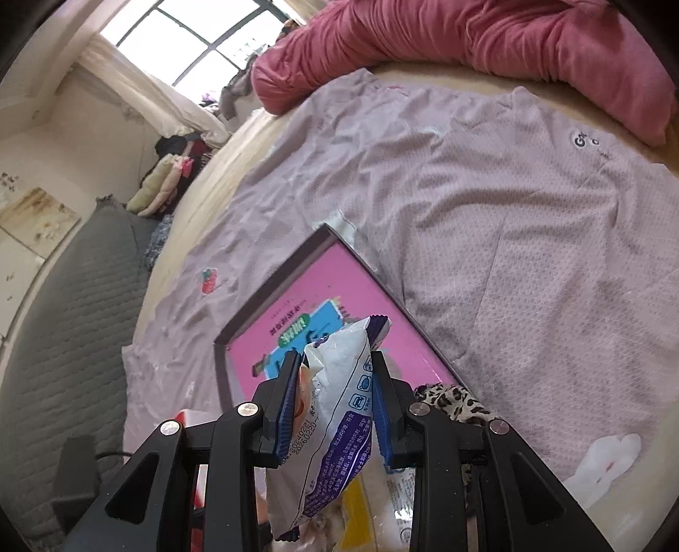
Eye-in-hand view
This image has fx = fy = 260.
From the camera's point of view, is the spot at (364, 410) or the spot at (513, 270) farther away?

the spot at (513, 270)

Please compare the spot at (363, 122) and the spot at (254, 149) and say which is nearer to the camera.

the spot at (363, 122)

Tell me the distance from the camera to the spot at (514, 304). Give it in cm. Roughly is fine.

around 16 cm

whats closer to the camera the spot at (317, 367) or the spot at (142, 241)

the spot at (317, 367)

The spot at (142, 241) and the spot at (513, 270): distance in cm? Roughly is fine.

around 187 cm

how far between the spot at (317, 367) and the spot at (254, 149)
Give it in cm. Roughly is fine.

around 96 cm

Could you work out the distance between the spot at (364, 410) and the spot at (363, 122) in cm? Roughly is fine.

around 46 cm

